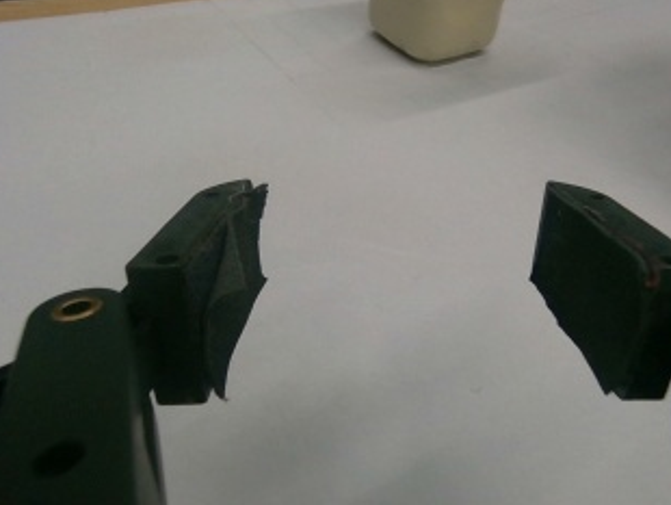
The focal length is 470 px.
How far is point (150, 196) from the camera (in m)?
0.225
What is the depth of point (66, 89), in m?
0.280
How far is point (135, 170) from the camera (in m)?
0.236
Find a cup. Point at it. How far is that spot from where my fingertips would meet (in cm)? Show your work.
Where the fingertips would meet: at (395, 224), depth ~ 10.8 cm
Cup: at (440, 20), depth ~ 31.8 cm
Forward = object depth - fingertip depth = 31.8 - 10.8 = 21.0 cm
Right of the fingertips ~ 4.0 cm
Down from the fingertips ~ -14.8 cm
Total distance = sqrt(forward**2 + right**2 + down**2) = sqrt(21.0**2 + 4.0**2 + (-14.8)**2) = 26.0 cm
